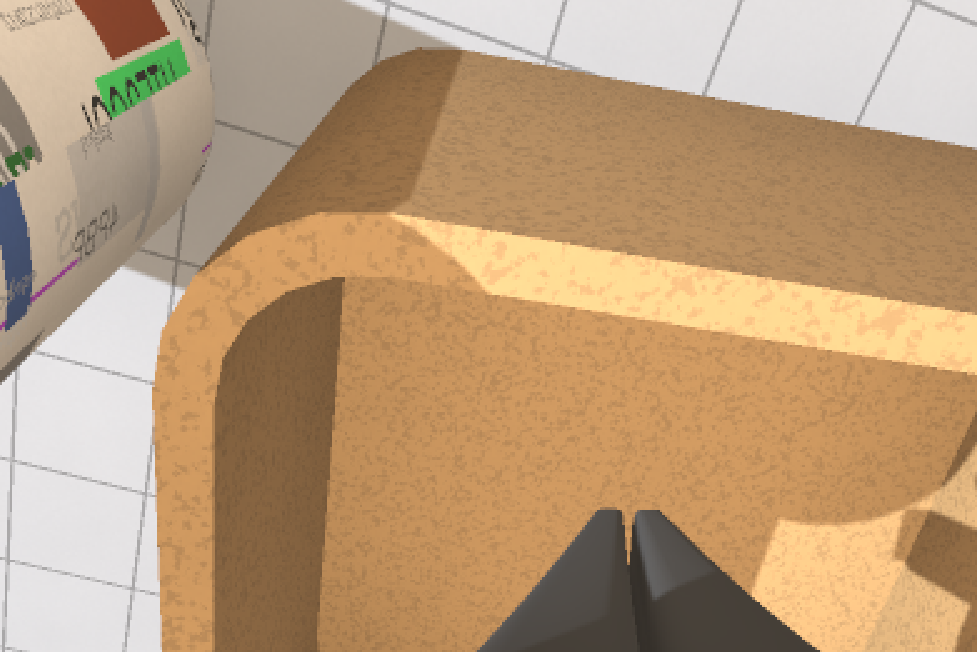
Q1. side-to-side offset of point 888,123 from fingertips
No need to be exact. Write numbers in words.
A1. right two inches

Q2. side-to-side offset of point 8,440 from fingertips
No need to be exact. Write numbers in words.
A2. left four inches

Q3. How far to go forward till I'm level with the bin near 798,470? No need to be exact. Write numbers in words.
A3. three inches

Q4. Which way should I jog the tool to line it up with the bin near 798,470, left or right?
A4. right

